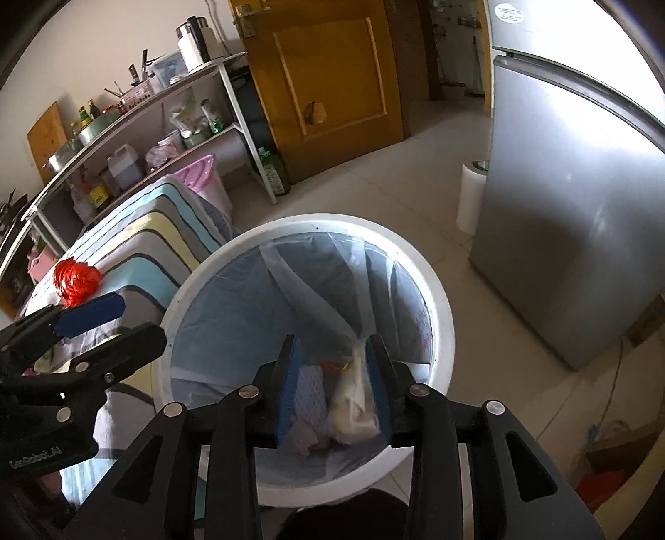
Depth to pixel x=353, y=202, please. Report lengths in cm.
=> 103.5 cm from the camera.
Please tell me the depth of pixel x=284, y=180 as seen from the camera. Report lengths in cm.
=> I'd estimate 114.0 cm.
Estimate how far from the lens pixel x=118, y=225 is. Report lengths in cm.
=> Estimated at 30.1 cm.
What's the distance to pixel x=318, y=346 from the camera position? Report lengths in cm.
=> The depth is 34.2 cm.
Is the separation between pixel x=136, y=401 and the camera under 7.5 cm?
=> No
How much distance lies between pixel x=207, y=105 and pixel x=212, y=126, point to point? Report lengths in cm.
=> 12.0 cm
